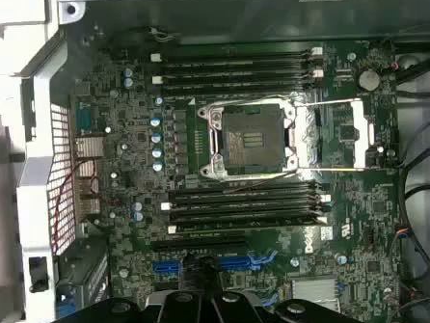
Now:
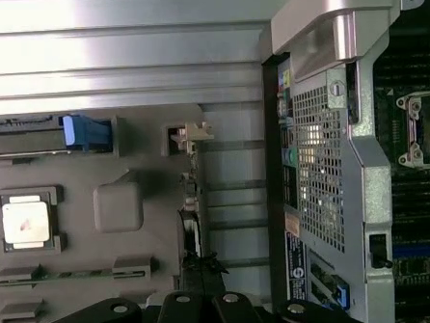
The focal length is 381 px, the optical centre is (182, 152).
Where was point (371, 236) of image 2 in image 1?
[30, 259]
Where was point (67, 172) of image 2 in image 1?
out of view
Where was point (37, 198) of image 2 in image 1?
out of view
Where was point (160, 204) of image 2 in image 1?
out of view
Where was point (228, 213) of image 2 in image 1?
hidden
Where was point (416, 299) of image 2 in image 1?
hidden
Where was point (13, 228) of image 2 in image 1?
out of view
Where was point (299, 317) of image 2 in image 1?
on the gripper
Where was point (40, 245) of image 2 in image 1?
out of view
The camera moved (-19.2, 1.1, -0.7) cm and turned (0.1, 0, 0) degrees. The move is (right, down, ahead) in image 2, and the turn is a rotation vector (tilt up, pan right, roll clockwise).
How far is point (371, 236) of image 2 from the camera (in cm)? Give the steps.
Match in image 1: (30, 259)
Lens distortion: small
Without the rotation = (30, 259) rotated by (-0.1, 0, 0) degrees = (30, 260)
Disparity in x = 30 - 371 = -341 px
Pixels from centre = 30 - 182 = -152 px
Depth = (focal length * move right - pixels from centre * move ahead) / disparity = (381 * (-19.2) - (-152) * (-0.7)) / (-341) = (-7315.2 - 106.4) / (-341) = -7421.6 / (-341) = 21.8 cm
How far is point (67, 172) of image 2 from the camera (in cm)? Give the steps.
Match in image 1: out of view, so can't triangulate
Depth by eye ~ 37.0 cm
